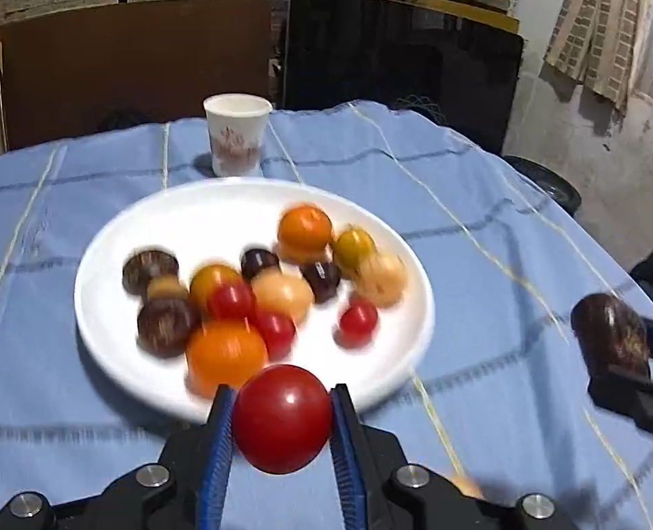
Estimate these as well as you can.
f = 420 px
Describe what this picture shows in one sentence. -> A gripper holds a red tomato in front of a white plate of assorted small fruits and vegetables, on a table with a blue cloth and a paper cup.
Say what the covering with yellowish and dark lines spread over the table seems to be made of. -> It seems to be made of blue fabric.
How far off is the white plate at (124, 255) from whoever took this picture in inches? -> Depth: 11.8 in.
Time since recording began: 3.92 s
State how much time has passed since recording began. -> 3.92 seconds have passed since recording began.
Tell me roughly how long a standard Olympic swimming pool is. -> A standard Olympic swimming pool is 50 metres long.
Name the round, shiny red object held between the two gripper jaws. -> A red tomato
